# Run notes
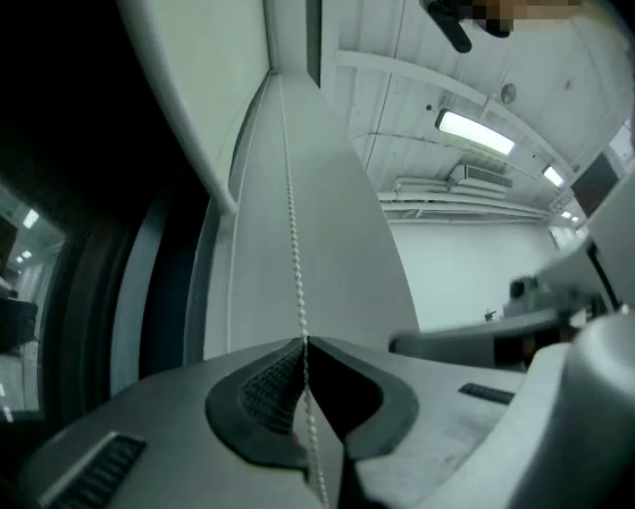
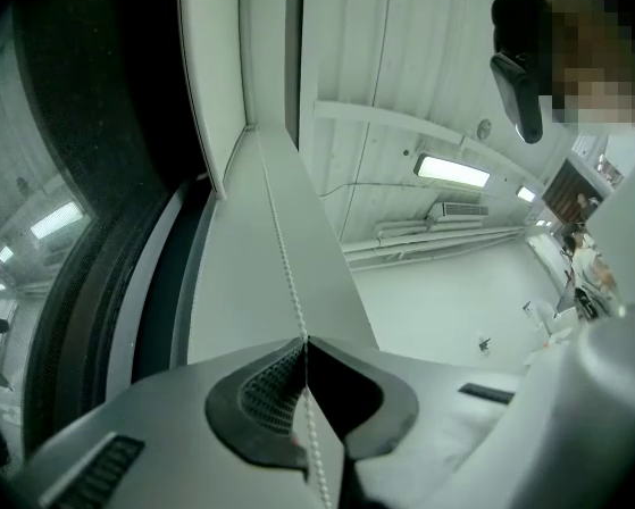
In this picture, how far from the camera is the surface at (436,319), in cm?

193 centimetres

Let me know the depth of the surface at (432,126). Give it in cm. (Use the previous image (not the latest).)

134 centimetres

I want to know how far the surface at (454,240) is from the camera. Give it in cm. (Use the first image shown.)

215 centimetres

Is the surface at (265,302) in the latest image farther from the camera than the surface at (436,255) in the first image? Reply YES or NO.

NO

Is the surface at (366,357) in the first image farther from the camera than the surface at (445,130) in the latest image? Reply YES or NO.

NO

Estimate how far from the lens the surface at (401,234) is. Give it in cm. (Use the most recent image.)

198 centimetres

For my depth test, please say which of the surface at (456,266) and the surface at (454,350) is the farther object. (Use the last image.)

the surface at (456,266)

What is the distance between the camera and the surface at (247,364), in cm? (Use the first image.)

7 centimetres

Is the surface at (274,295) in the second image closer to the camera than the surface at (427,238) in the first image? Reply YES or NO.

YES

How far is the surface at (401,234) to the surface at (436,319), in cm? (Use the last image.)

122 centimetres

